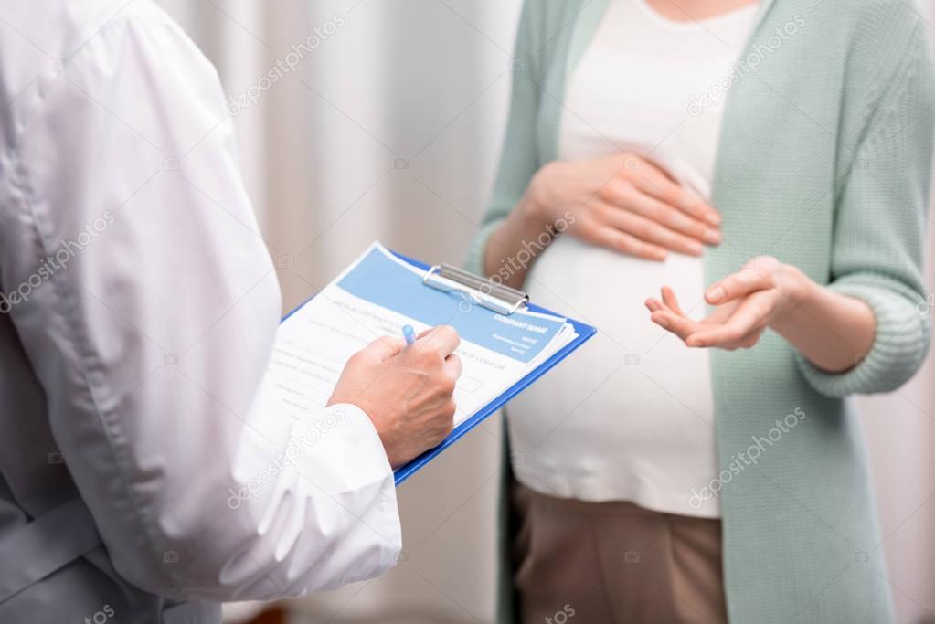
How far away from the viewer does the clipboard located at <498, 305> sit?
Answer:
1.29 m
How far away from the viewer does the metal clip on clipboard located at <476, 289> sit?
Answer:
1.31 m
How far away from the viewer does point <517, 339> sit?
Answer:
1.25 m
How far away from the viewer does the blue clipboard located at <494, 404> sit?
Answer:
1.18 m
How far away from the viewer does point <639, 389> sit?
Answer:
1.42 m
